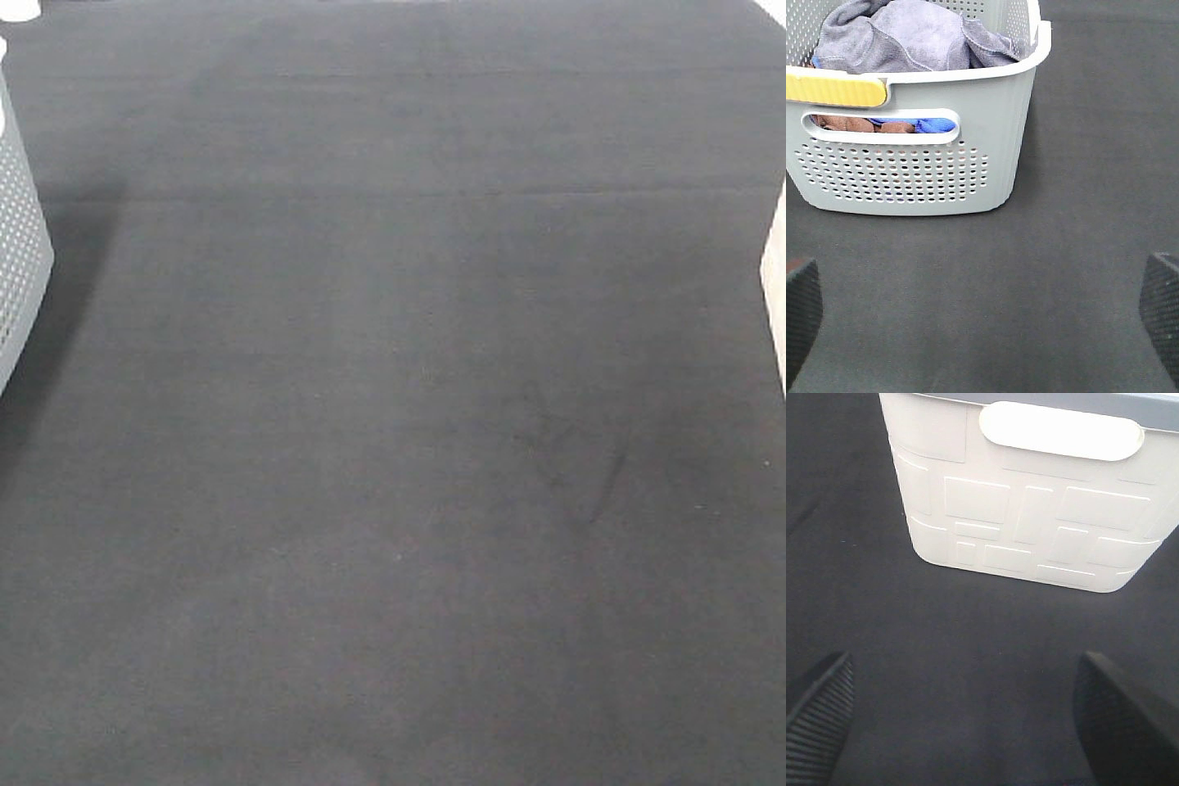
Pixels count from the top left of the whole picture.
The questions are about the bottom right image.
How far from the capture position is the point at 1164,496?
0.881 ft

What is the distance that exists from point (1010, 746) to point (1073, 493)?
188 mm

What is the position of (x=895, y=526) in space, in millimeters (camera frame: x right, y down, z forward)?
(-90, -65, 417)

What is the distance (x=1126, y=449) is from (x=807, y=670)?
0.28 m

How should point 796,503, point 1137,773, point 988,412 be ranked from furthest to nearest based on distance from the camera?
point 796,503 → point 988,412 → point 1137,773

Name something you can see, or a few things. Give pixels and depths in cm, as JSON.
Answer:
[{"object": "white basket", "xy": [1046, 500], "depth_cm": 28.7}]

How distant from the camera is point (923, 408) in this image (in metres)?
0.23

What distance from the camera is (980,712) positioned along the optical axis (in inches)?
12.70

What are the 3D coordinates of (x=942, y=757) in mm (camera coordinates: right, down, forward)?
(-30, 122, 303)

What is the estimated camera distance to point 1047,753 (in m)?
0.31

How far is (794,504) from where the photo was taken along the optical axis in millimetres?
422

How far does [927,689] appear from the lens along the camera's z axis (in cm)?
32.9

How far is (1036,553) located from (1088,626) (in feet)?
0.28

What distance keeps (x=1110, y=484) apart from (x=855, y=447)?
33.1 cm

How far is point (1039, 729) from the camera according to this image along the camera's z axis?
0.32m

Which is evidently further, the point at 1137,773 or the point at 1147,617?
the point at 1147,617

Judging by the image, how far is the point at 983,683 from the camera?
0.34m

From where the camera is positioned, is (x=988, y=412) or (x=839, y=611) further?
(x=839, y=611)
